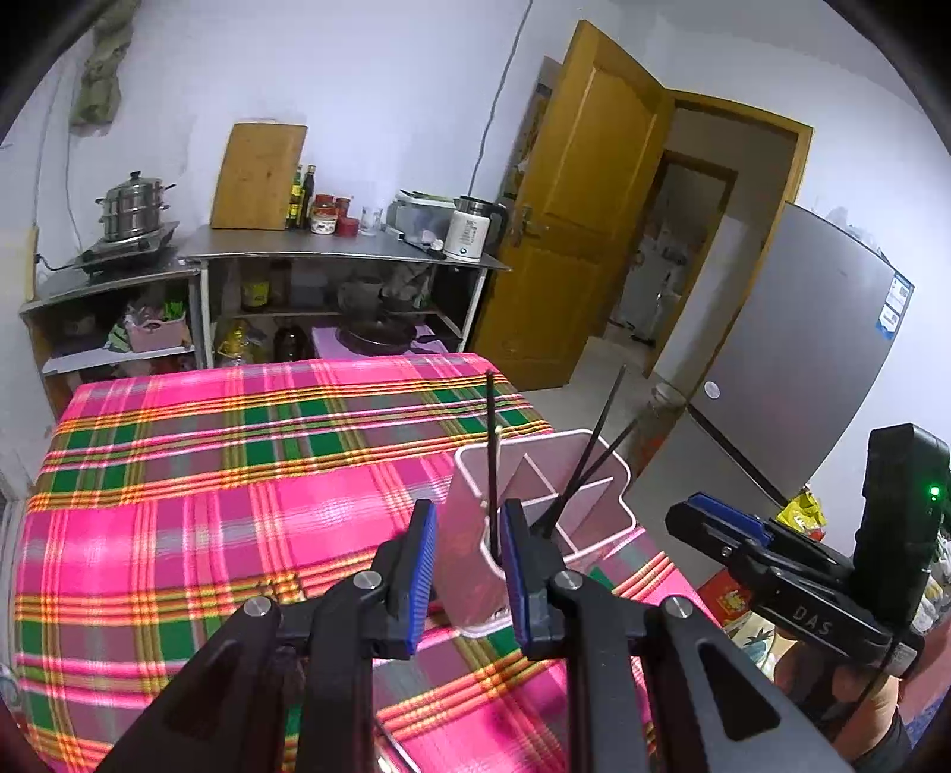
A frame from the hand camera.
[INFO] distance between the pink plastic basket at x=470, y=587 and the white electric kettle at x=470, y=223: 1222 mm
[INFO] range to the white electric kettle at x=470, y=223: 1170 mm
